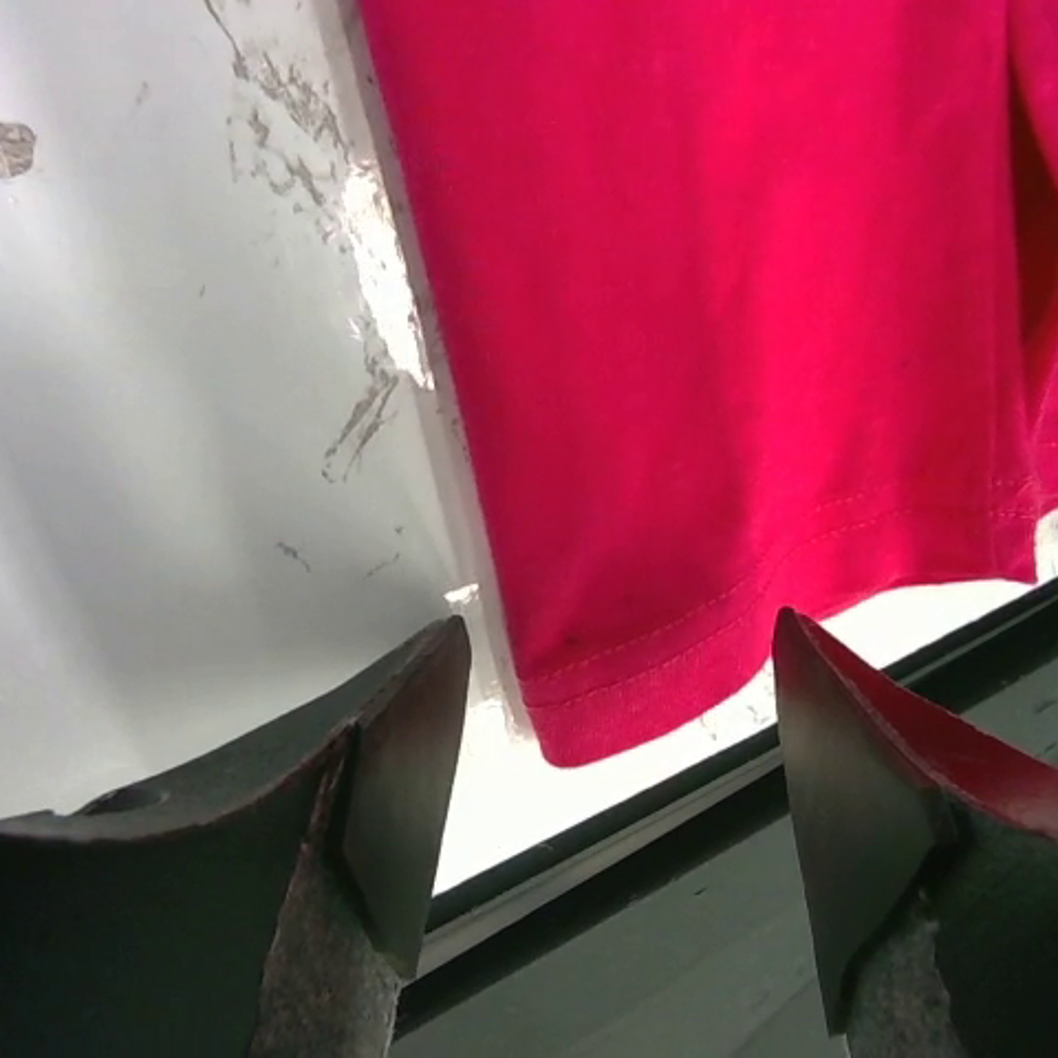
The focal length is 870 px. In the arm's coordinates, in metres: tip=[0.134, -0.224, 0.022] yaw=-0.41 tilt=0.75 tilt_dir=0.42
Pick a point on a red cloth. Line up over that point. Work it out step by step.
Red cloth: at (730, 236)
Where the gripper would land: (591, 625)
Error right in the picture ≈ 0.030 m
Error up in the picture ≈ 0.066 m
Picture right, in the arm's axes = (cos(yaw), sin(yaw)) = (cos(-0.41), sin(-0.41)) = (0.917, -0.399)
Picture up, in the arm's axes = (-sin(yaw), cos(yaw)) = (0.399, 0.917)
Move = error right × picture right + error up × picture up = 0.030 × (0.917, -0.399) + 0.066 × (0.399, 0.917) = (0.054, 0.049) m
Goal = tip + move = (0.134, -0.224) + (0.054, 0.049) = (0.188, -0.175) m
Distance to move = √(0.054² + 0.049²) = 0.073 m
Lined up before the move (within 0.02 m)? 0.073 ≥ 0.02, so no
